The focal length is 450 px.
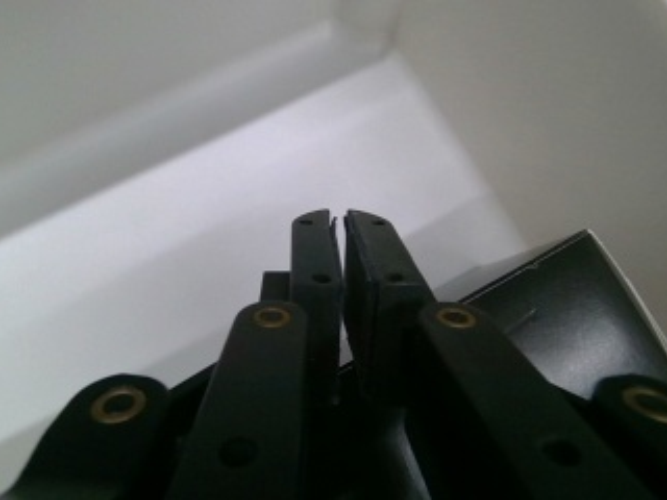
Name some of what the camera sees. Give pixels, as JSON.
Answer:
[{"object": "black box", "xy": [553, 313]}]

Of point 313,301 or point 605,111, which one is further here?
point 605,111

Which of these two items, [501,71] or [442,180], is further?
[442,180]

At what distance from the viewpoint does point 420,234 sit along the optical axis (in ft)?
0.516

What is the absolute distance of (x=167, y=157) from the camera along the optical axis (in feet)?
0.500

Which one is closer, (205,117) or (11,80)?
(11,80)

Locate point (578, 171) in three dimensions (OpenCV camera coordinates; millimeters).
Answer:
(65, -21, 125)

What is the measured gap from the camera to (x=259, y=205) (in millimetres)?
153

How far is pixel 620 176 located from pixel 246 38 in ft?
0.386

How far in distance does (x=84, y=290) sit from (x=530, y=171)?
5.69 inches

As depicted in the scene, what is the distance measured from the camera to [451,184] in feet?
0.533

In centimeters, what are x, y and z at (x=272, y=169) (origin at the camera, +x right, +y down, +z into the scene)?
(-2.2, -2.8, 15.6)

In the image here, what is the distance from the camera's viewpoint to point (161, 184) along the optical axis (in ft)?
0.495

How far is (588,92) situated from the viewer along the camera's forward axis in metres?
0.111

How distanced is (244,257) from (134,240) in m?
0.037

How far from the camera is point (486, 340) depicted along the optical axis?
0.070m

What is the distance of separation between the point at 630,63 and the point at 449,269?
0.077 m

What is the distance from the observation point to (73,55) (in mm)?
120
